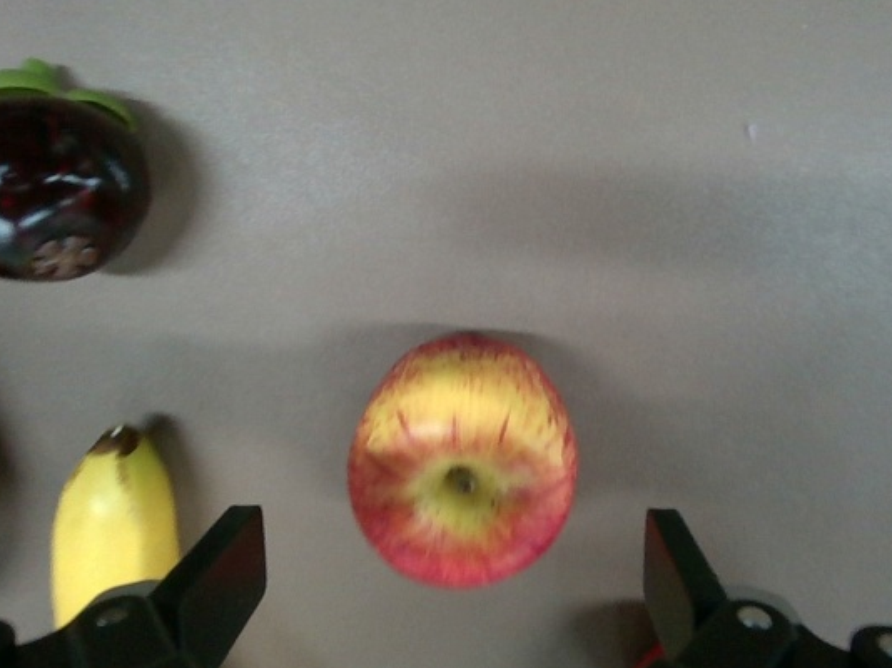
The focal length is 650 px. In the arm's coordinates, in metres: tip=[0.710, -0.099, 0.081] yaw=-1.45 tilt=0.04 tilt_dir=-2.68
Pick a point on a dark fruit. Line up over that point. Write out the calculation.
Dark fruit: pixel (47, 192)
Spot straight below the gripper: (457, 505)
Gap right in the image ≈ -0.117 m
Gap up in the image ≈ 0.091 m
Image right, in the arm's axes = (cos(yaw), sin(yaw)) = (cos(-1.45), sin(-1.45)) = (0.121, -0.993)
Image up, in the arm's axes = (-sin(yaw), cos(yaw)) = (0.993, 0.121)
Move = gap right × image right + gap up × image up = -0.117 × (0.121, -0.993) + 0.091 × (0.993, 0.121) = (0.076, 0.127) m
Goal = tip + move = (0.710, -0.099) + (0.076, 0.127) = (0.786, 0.028) m
Distance to move = √(0.076² + 0.127²) = 0.148 m
Lined up before the move (within 0.02 m)? 0.148 ≥ 0.02, so no
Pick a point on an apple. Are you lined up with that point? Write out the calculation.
Apple: pixel (465, 461)
Spot straight below the gripper: (457, 505)
Gap right in the image ≈ 0.002 m
Gap up in the image ≈ 0.014 m
Image right, in the arm's axes = (cos(yaw), sin(yaw)) = (cos(-1.45), sin(-1.45)) = (0.121, -0.993)
Image up, in the arm's axes = (-sin(yaw), cos(yaw)) = (0.993, 0.121)
Move = gap right × image right + gap up × image up = 0.002 × (0.121, -0.993) + 0.014 × (0.993, 0.121) = (0.014, 0.000) m
Goal = tip + move = (0.710, -0.099) + (0.014, 0.000) = (0.724, -0.099) m
Distance to move = √(0.014² + 0.000²) = 0.014 m
Lined up (within 0.02 m)? 0.014 < 0.02, so yes
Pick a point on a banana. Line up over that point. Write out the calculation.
Banana: pixel (114, 518)
Spot straight below the gripper: (457, 505)
Gap right in the image ≈ -0.119 m
Gap up in the image ≈ -0.018 m
Image right, in the arm's axes = (cos(yaw), sin(yaw)) = (cos(-1.45), sin(-1.45)) = (0.121, -0.993)
Image up, in the arm's axes = (-sin(yaw), cos(yaw)) = (0.993, 0.121)
Move = gap right × image right + gap up × image up = -0.119 × (0.121, -0.993) + (-0.018) × (0.993, 0.121) = (-0.032, 0.116) m
Goal = tip + move = (0.710, -0.099) + (-0.032, 0.116) = (0.678, 0.017) m
Distance to move = √((-0.032)² + 0.116²) = 0.120 m
Lined up before the move (within 0.02 m)? 0.120 ≥ 0.02, so no
